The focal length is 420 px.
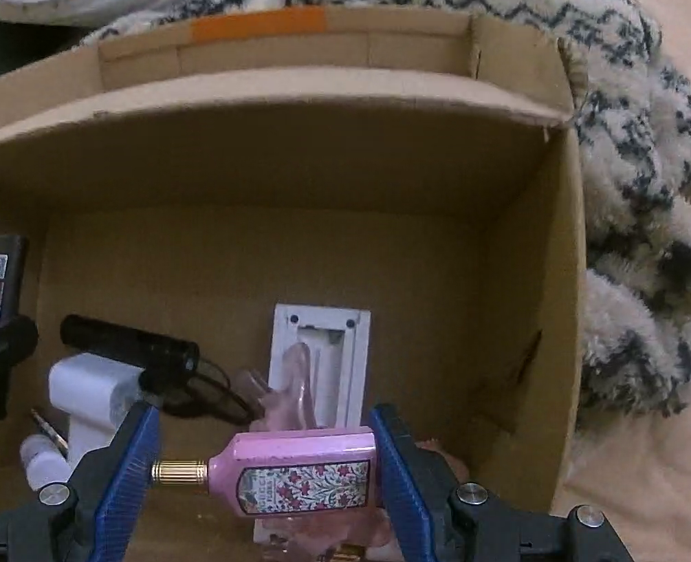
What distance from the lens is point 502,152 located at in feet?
0.445

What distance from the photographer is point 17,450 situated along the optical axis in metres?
0.196

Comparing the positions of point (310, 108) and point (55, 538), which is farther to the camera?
point (310, 108)

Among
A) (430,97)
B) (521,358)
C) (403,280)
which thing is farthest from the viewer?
(403,280)

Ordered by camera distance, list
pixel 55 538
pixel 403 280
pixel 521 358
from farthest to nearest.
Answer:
pixel 403 280 > pixel 521 358 > pixel 55 538

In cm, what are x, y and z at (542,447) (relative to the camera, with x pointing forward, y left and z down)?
(11.5, -6.3, 4.9)

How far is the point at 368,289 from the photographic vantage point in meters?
0.211

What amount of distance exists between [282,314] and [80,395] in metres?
0.109

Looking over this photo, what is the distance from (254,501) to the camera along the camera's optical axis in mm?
98

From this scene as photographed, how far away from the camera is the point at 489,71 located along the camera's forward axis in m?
0.217

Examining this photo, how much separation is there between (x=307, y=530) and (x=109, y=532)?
0.123 m

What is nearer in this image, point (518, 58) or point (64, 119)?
point (64, 119)

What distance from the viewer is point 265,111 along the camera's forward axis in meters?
0.124

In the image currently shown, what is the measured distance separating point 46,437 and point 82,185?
0.507 ft

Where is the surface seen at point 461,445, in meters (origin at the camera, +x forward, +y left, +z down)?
(0.194, -0.060, 0.079)

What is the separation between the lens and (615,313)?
16.7 cm

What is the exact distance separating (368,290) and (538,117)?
122mm

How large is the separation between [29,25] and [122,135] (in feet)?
1.778

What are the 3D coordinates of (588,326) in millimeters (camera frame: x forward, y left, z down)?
(167, -111, 18)

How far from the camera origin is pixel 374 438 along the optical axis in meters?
0.109

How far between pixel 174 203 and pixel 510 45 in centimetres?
19.8

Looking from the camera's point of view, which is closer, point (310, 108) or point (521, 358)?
point (310, 108)

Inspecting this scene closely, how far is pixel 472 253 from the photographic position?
0.210 m
